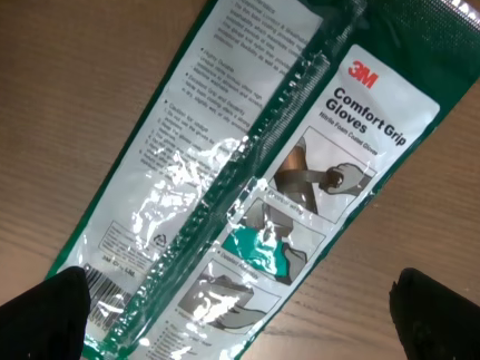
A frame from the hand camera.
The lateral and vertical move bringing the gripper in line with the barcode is 0.08 m to the left and 0.10 m down.
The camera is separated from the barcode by 0.22 m.
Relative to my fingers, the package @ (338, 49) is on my right.
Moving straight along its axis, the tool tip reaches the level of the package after 0.11 m.
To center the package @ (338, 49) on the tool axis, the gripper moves 0.05 m to the right and 0.04 m up.
